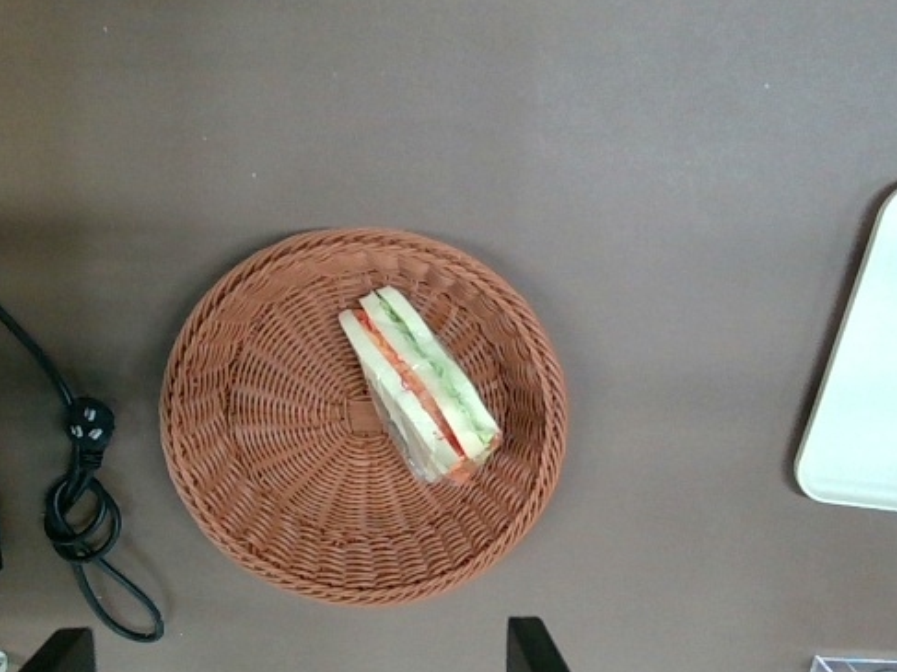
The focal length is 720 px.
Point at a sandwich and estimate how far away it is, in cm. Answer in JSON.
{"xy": [420, 385], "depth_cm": 46.8}
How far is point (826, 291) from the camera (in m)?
0.548
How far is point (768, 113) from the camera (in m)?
0.508
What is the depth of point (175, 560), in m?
0.607
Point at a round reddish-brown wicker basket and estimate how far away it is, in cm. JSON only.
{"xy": [260, 474], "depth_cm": 56.9}
